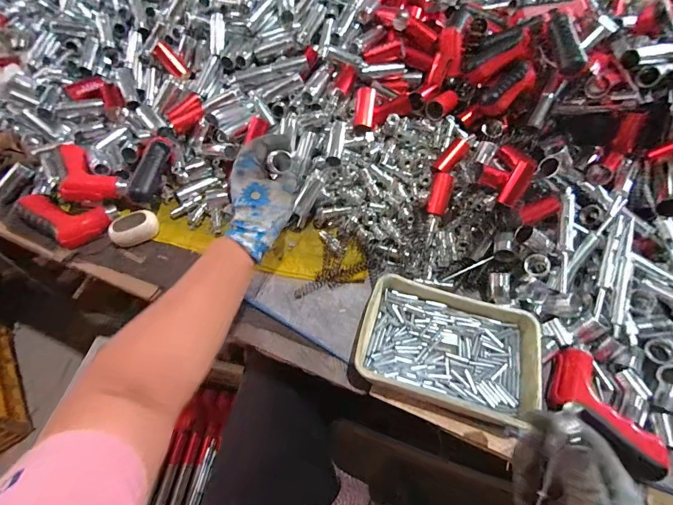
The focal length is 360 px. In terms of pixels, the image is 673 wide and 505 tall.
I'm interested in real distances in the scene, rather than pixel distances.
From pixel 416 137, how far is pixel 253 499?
55.6 cm

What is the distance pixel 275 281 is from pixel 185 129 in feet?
1.022

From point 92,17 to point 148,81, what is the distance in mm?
182

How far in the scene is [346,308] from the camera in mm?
481

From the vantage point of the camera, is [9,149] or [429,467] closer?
[9,149]

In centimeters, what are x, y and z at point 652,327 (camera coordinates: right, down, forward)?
(37.7, 9.0, 43.0)

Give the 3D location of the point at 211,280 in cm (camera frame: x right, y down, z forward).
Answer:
(-14.1, 3.2, 40.4)

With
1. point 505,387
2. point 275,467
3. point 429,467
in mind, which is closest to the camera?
point 505,387

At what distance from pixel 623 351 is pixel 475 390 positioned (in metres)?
0.190

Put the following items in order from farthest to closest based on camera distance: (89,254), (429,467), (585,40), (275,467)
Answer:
(429,467) → (585,40) → (89,254) → (275,467)

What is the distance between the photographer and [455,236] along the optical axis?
21.27 inches

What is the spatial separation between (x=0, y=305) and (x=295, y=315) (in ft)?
3.479

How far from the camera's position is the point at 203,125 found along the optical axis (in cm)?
58.9

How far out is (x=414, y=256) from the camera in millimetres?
515

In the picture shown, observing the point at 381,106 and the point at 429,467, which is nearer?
the point at 381,106

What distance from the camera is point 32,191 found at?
0.551 meters

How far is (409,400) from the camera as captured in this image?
0.418 metres

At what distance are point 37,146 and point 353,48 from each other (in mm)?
544

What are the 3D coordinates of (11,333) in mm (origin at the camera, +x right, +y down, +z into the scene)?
(-891, 223, 987)

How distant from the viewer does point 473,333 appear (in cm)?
45.9

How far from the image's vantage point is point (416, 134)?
1.883ft

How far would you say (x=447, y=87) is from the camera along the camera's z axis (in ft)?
1.961
